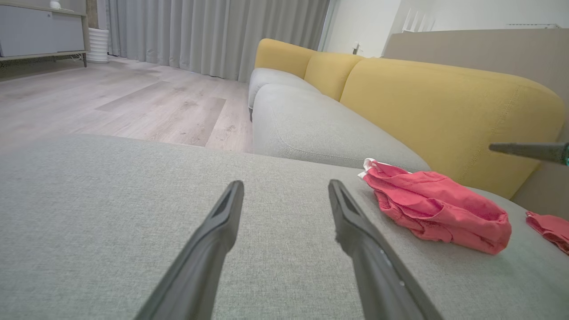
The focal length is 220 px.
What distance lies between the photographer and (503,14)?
104.7cm

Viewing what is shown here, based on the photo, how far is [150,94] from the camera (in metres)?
1.811

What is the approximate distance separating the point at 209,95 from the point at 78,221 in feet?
7.374

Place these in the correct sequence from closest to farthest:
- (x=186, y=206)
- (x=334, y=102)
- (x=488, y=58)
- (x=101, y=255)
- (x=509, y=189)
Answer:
(x=101, y=255) → (x=186, y=206) → (x=509, y=189) → (x=488, y=58) → (x=334, y=102)

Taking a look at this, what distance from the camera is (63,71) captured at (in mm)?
1850

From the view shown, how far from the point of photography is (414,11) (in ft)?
5.102

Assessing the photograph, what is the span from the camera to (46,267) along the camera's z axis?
15.3 cm

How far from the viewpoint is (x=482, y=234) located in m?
0.246

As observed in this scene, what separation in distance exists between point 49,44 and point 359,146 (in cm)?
253.5

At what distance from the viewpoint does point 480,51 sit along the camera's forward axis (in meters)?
0.947

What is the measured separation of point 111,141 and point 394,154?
2.366 ft

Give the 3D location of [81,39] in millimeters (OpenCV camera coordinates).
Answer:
(-1967, -1261, 1993)

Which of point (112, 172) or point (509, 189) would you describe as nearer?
point (112, 172)

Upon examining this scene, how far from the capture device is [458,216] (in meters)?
0.241

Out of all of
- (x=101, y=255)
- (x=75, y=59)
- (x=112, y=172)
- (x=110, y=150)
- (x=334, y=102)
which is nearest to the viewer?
(x=101, y=255)

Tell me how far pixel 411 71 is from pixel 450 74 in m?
0.208

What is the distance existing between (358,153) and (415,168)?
20.4cm

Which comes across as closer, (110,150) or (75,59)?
(110,150)

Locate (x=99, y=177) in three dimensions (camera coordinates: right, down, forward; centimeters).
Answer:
(-22.2, 1.0, 25.4)

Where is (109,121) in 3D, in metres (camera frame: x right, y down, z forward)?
(-0.996, -0.275, 1.208)

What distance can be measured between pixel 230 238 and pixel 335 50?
3026 mm

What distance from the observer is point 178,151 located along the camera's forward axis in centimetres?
36.5

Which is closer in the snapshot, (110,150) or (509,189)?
(110,150)
